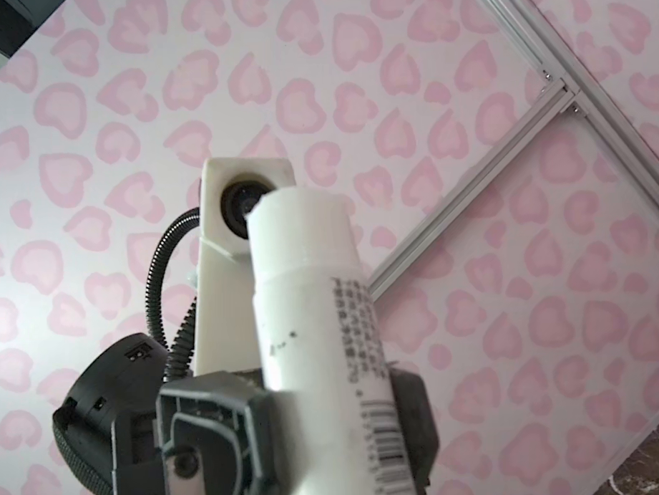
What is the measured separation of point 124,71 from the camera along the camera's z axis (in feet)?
2.38

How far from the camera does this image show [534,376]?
0.67 m

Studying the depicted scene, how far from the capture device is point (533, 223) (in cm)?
68.9

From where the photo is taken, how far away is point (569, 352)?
0.67m

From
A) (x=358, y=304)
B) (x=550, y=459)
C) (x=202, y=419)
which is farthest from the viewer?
(x=550, y=459)

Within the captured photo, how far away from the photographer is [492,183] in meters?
0.69

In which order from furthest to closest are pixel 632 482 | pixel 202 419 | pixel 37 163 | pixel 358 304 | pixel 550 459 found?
1. pixel 37 163
2. pixel 550 459
3. pixel 632 482
4. pixel 202 419
5. pixel 358 304

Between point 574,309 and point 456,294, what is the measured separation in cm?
17.7

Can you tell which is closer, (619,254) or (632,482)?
(632,482)

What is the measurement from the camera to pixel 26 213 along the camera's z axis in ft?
2.34

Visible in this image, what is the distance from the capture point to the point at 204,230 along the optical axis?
17.6 cm

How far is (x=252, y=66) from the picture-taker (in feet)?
2.37

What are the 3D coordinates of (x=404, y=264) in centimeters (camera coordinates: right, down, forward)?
(10.4, 2.5, 65.3)

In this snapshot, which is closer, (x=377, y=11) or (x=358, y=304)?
(x=358, y=304)

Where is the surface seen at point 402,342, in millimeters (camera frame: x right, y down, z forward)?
(107, 131, 683)

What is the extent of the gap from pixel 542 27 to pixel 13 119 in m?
0.73

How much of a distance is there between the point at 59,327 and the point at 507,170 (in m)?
0.67

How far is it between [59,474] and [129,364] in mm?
590

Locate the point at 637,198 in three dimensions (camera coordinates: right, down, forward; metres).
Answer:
(0.454, -0.065, 0.685)

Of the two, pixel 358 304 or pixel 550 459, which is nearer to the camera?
pixel 358 304

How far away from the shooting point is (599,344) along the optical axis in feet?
2.20

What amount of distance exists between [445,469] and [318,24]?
2.050 ft

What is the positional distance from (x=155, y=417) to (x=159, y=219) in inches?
22.66
